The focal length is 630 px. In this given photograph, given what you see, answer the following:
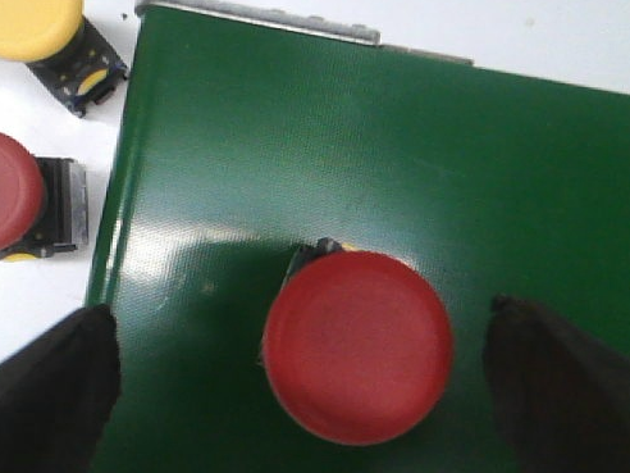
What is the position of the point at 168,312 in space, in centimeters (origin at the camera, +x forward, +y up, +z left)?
(19.7, -2.3, 4.6)

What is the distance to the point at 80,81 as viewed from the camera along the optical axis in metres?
0.225

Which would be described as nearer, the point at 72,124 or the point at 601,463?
the point at 601,463

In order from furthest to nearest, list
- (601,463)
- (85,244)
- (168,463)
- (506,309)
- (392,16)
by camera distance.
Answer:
(392,16) > (85,244) > (168,463) > (506,309) > (601,463)

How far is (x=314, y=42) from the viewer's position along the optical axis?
7.97 inches

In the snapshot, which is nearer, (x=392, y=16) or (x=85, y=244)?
(x=85, y=244)

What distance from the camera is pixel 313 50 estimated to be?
0.202 m

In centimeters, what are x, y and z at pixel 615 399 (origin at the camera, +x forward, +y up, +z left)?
(8.2, -2.0, -3.8)

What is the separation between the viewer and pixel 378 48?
205mm

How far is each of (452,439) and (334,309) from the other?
0.106 metres

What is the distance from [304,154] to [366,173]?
0.070 feet

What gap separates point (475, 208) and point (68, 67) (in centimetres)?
15.3

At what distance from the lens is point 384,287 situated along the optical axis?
0.390 feet

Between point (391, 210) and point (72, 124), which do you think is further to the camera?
point (72, 124)

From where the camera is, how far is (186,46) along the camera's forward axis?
19.9cm

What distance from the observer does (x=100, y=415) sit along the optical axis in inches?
4.29

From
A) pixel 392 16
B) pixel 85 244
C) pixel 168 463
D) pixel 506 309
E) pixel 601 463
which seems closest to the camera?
pixel 601 463

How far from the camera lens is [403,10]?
0.278 metres

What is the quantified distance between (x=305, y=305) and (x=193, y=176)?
0.095 meters

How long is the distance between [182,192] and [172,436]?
0.075 metres

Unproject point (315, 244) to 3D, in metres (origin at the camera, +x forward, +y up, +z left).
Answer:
(0.202, -0.002, 0.000)

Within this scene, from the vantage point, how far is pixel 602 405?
0.276ft
